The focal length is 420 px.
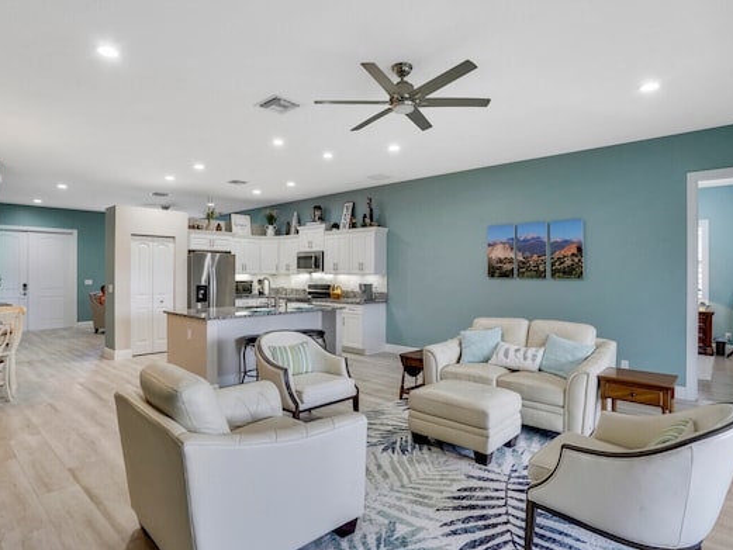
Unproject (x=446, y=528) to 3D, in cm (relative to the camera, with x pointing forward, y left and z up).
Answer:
(232, -44, -139)

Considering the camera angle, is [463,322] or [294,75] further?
[463,322]

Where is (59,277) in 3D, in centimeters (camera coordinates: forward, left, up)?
(1005, 745, -7)

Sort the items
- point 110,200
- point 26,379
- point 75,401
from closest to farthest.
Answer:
point 75,401, point 26,379, point 110,200

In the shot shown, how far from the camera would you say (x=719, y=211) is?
7.25m

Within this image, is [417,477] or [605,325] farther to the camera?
[605,325]

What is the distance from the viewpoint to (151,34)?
270cm

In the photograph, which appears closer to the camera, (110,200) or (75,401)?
(75,401)

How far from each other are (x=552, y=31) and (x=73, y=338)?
389 inches

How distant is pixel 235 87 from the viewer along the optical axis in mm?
3509

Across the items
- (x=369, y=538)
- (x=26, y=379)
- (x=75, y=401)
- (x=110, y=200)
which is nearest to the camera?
(x=369, y=538)

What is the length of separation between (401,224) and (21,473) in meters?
5.72

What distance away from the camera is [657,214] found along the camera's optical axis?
4864 mm

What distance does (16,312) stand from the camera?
14.5ft

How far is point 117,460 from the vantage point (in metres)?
3.08

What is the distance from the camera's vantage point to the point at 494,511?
250 cm

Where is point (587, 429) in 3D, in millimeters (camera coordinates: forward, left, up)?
(3411, -1764, -1238)

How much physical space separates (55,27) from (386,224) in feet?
17.6

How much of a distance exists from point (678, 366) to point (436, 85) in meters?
4.24

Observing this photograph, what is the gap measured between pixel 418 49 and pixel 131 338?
20.8ft

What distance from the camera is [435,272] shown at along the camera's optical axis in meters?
6.77

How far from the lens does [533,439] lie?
3.60 m

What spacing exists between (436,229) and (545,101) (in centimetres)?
308
